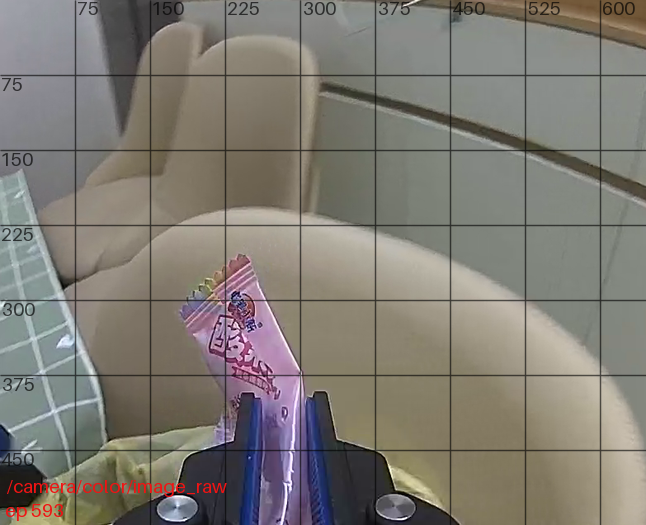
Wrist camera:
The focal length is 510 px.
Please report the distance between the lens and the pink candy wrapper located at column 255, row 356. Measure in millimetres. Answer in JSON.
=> {"value_mm": 126}
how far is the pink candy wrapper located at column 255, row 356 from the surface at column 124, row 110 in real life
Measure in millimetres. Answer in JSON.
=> {"value_mm": 2202}
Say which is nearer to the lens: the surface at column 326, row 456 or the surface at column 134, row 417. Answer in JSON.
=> {"value": "surface at column 326, row 456"}
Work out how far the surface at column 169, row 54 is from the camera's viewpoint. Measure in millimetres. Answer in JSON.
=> {"value_mm": 1225}
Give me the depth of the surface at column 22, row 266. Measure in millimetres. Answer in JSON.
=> {"value_mm": 460}
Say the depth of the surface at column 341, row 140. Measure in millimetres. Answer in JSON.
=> {"value_mm": 1021}
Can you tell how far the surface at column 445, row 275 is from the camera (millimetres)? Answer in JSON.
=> {"value_mm": 235}
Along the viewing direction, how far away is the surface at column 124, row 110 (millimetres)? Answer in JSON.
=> {"value_mm": 2041}
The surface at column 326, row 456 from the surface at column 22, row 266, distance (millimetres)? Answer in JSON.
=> {"value_mm": 478}
